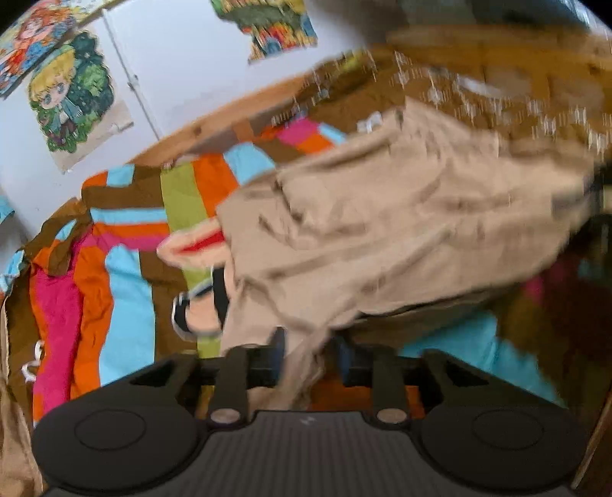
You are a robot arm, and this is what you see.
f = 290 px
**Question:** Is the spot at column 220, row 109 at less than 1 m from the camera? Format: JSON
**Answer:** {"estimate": true}

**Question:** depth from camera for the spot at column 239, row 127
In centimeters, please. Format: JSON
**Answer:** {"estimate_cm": 66.3}

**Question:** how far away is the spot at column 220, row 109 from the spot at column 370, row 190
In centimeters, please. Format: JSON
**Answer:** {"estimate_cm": 48.5}

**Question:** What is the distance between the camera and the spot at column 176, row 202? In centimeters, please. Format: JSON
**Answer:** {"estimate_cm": 51.1}

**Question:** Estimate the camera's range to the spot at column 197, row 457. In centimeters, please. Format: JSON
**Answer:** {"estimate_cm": 4.4}

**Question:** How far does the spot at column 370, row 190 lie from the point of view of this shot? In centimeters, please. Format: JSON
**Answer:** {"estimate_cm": 38.9}

